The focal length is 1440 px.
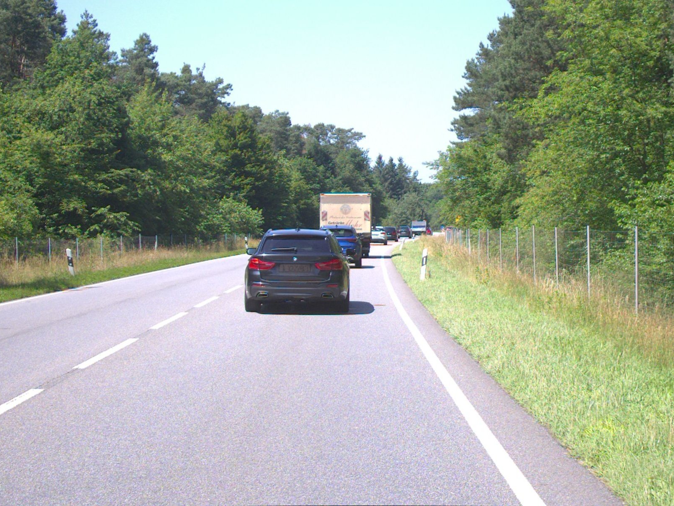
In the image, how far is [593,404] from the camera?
11.2 metres

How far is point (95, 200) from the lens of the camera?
75.0 meters

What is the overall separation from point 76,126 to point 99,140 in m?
1.47

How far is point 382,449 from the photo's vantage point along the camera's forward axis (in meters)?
9.89

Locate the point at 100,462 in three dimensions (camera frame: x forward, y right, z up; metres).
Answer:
(9.27, -1.51, -1.34)

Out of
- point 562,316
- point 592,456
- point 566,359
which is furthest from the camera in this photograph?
point 562,316

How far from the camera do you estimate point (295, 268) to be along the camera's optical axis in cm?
2441

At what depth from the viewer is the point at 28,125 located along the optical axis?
68.9m

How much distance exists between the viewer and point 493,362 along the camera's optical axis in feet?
53.1

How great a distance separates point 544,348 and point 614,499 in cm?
861

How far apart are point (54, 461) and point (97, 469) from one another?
0.49 m

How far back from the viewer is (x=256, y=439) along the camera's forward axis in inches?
407

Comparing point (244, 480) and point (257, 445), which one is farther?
point (257, 445)

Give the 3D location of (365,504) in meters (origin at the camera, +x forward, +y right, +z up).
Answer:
(7.98, 0.16, -1.38)

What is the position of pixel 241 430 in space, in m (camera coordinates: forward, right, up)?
(10.72, -0.71, -1.31)

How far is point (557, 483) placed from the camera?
8.58m

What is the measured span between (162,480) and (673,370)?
7701 mm

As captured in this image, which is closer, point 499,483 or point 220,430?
point 499,483

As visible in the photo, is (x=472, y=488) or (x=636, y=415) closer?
(x=472, y=488)

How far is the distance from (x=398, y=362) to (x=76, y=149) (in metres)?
61.1

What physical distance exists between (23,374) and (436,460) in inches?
256

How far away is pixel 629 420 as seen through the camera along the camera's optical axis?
1026 cm

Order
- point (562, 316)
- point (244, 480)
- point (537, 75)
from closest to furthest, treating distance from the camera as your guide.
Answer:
point (244, 480) < point (562, 316) < point (537, 75)
